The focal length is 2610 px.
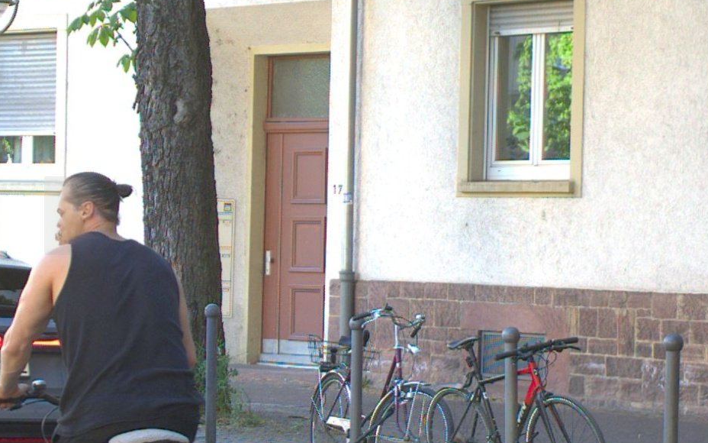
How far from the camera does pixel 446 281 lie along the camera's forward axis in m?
23.0

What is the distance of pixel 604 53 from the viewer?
70.9 feet

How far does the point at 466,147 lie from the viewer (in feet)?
75.2

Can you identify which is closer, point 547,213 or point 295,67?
point 547,213

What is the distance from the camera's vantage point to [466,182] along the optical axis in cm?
2289

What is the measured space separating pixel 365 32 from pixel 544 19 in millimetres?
2101

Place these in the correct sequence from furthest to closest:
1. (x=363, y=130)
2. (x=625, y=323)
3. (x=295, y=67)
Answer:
(x=295, y=67) → (x=363, y=130) → (x=625, y=323)

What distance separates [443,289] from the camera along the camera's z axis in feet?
75.7

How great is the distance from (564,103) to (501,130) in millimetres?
694

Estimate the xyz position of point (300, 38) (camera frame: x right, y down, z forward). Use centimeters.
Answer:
(-51, -174, 2507)

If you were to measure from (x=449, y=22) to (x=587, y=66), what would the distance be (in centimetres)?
364

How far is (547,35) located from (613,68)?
3.67 ft

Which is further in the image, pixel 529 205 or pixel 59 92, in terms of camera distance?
pixel 59 92

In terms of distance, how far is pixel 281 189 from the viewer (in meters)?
25.6

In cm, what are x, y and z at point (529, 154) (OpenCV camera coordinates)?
(153, -58, 2294)

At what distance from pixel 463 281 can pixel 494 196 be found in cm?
82

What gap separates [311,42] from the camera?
25117mm

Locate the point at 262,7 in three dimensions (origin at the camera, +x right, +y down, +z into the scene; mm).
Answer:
(-874, -2021, 24880)

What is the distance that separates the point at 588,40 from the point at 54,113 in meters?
5.53

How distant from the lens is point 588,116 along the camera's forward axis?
2623 centimetres

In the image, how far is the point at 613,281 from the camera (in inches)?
846

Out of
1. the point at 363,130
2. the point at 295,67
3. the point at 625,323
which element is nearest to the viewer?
the point at 625,323
